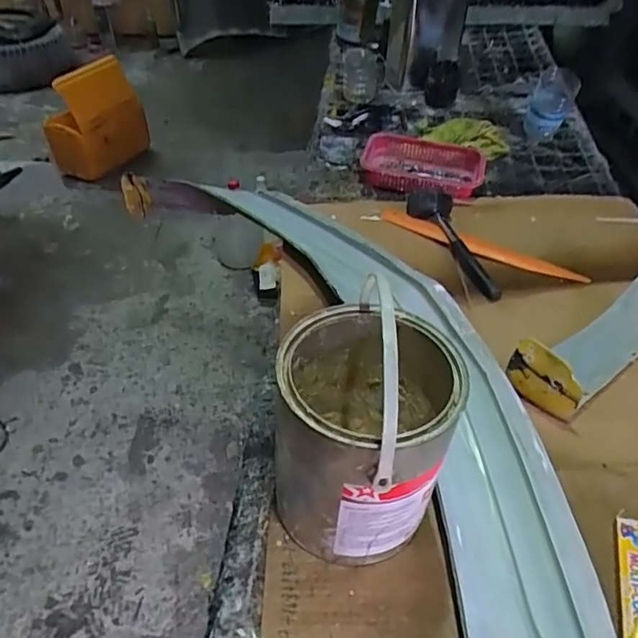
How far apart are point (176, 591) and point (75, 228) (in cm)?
150.7

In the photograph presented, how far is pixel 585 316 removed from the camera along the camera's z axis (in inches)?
32.93

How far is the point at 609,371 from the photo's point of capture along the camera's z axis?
29.01 inches

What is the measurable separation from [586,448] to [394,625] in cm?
32.8

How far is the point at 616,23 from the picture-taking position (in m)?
2.074

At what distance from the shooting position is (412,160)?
3.760ft

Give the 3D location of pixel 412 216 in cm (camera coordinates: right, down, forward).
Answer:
(16.7, -18.4, 99.9)

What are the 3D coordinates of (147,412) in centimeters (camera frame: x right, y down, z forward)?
(-48.0, 26.3, 156.1)

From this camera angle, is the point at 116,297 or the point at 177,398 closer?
the point at 177,398

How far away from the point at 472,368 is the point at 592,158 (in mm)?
745

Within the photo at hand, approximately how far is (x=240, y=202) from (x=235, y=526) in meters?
0.580

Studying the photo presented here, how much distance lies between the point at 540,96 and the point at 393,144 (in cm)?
34.1

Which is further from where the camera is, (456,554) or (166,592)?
(166,592)

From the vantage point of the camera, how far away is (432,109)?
1.348m

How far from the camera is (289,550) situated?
0.563m

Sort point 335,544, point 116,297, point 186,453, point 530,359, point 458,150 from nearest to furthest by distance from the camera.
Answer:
point 335,544
point 530,359
point 458,150
point 186,453
point 116,297

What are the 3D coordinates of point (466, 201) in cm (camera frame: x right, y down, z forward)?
(27.1, -21.7, 102.9)

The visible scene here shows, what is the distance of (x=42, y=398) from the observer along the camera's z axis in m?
1.583

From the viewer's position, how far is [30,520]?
52.46 inches

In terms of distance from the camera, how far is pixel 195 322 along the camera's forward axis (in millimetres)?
1858

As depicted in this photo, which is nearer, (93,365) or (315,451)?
(315,451)

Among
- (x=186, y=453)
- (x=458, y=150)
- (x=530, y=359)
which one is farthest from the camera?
(x=186, y=453)

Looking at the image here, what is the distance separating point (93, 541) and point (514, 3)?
196.8 cm
